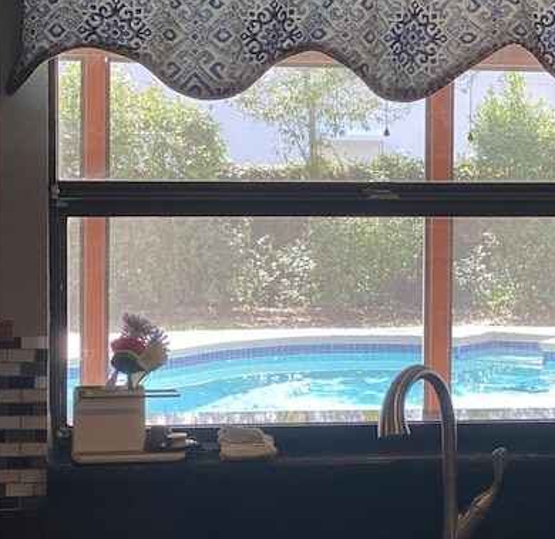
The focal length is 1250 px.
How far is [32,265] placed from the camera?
2498mm

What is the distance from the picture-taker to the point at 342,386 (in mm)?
2675

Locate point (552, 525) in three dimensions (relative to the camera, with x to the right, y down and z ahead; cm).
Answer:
(58, 54, 258)

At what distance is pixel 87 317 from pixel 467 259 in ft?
2.67

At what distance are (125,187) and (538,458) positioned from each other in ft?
3.35

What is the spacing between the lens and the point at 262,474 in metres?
2.51

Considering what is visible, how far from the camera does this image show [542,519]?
8.47 ft

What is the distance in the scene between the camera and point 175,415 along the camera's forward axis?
2.65 m

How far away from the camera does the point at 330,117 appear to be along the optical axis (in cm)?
263

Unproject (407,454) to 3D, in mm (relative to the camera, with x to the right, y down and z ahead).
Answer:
(273, 388, 2601)

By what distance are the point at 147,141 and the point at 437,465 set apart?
90 cm

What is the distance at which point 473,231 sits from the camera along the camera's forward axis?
105 inches

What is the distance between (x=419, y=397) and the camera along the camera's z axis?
2694 millimetres

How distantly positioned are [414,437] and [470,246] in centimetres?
43

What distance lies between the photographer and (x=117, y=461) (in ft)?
8.15

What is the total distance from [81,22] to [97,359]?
2.28 ft

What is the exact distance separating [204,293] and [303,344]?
0.78 feet

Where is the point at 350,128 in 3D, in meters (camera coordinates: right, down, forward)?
(0.15, -0.30, 2.64)
